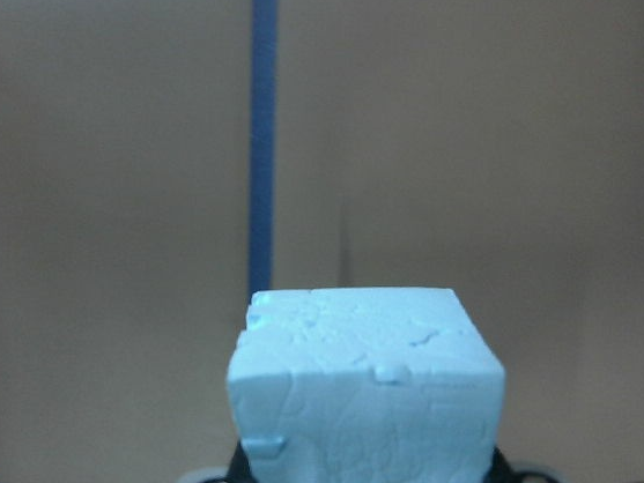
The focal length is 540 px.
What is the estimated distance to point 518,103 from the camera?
7.50 inches

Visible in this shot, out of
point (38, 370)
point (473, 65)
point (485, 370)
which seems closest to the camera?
point (485, 370)

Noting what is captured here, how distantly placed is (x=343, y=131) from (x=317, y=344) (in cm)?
10.6

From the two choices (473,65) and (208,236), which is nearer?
(473,65)

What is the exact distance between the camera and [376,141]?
20.1cm

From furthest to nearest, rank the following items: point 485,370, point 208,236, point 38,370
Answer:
point 38,370
point 208,236
point 485,370

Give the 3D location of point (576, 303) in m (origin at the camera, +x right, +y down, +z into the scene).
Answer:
(0.091, 0.022, 0.193)

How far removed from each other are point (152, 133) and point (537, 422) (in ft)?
0.61

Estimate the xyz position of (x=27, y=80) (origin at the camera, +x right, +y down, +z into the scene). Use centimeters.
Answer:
(-12.4, -6.8, 22.5)

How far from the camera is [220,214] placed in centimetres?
21.5

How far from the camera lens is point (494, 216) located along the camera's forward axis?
195mm

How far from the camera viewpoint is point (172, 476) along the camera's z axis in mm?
229

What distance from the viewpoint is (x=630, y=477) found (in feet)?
0.64

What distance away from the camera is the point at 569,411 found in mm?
197

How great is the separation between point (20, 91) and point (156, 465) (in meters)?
0.17

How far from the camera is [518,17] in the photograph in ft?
0.62

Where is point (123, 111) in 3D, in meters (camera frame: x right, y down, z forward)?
(-0.081, -0.053, 0.218)

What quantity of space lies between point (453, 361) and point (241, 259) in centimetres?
12.0

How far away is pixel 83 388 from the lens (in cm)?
23.3

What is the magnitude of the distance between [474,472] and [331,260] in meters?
0.11

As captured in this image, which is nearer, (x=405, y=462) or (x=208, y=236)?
(x=405, y=462)

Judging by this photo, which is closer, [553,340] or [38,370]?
[553,340]

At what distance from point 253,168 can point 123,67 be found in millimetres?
68
